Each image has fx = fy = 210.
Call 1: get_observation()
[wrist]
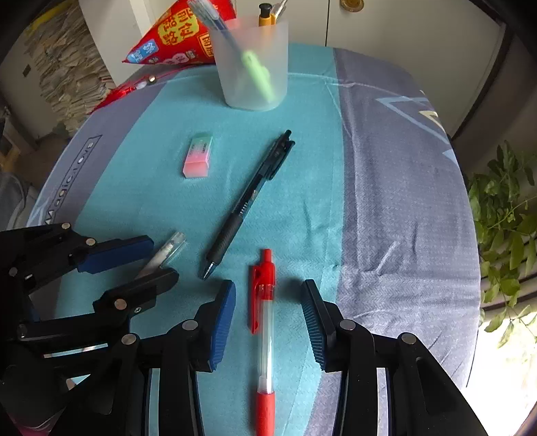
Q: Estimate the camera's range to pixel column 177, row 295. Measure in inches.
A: Approximately 4.9 inches.
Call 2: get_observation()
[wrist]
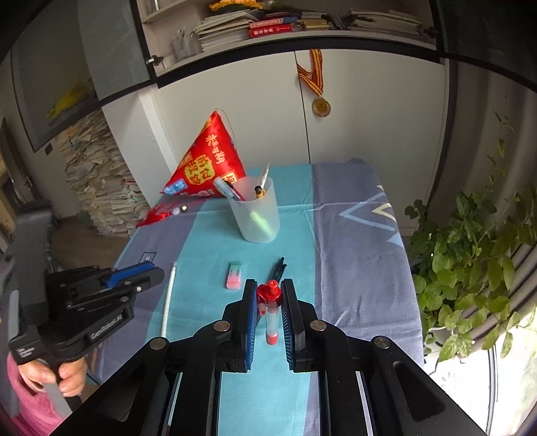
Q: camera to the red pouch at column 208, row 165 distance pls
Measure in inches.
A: The camera is 16.6 inches from the red pouch at column 208, row 165.
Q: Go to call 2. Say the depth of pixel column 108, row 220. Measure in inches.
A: 49.6 inches from the camera.
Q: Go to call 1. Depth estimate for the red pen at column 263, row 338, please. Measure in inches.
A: I'd say 4.3 inches.
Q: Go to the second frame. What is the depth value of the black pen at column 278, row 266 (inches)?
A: The black pen at column 278, row 266 sits about 12.3 inches away.
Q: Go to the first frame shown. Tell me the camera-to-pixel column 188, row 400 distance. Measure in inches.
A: That's 1.5 inches.
